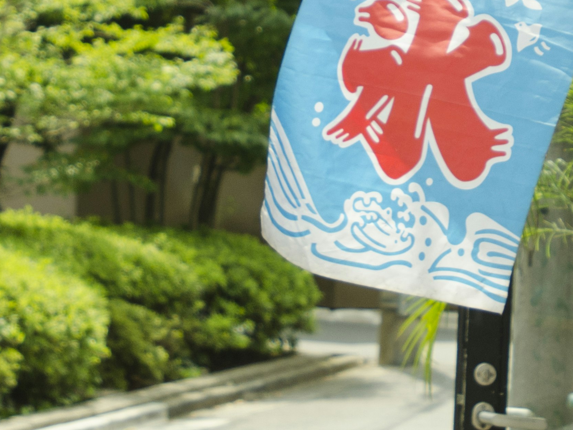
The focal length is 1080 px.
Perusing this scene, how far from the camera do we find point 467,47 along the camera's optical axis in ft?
9.02

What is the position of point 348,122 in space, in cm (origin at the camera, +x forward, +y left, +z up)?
(273, -16, 24)

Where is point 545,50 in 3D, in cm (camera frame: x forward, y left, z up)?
(274, -67, 43)

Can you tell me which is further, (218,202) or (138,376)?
(218,202)

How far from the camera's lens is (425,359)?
380cm

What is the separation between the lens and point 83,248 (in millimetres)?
11061

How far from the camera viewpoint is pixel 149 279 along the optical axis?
11.2 m

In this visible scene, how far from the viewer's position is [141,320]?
35.4ft

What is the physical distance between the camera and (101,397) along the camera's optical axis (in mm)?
9963

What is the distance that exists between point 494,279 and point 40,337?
6628 millimetres

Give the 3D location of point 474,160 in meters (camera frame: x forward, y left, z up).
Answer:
(2.71, -0.48, 0.14)

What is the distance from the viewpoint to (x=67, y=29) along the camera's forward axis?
10.2 metres

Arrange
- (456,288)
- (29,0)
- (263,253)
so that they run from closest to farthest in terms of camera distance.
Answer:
(456,288), (29,0), (263,253)

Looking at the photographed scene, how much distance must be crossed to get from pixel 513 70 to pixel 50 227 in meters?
9.56

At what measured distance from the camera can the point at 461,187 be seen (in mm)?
2710

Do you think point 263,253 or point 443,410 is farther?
point 263,253

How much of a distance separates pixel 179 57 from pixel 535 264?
31.3 feet

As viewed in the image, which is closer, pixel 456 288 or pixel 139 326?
pixel 456 288

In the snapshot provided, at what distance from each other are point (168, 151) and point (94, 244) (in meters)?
5.18

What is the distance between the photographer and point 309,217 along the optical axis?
107 inches

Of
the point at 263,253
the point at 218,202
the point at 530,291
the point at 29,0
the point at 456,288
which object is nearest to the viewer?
the point at 456,288

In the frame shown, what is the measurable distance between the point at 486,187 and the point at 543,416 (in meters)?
0.94

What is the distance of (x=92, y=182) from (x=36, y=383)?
18.4 feet
